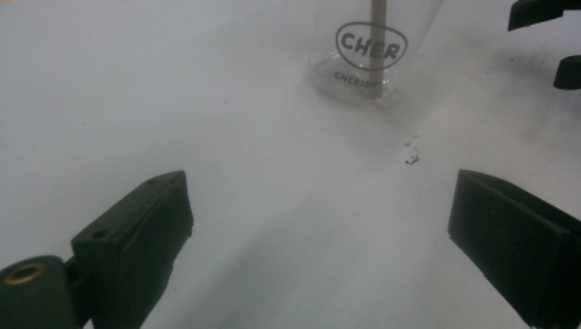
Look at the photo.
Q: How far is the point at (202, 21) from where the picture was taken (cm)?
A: 26.1
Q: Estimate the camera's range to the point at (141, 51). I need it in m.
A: 0.224
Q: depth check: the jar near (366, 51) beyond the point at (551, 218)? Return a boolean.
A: true
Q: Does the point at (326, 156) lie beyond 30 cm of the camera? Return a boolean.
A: false
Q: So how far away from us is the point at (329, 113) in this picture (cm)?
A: 21.2
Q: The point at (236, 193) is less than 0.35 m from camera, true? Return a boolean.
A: true
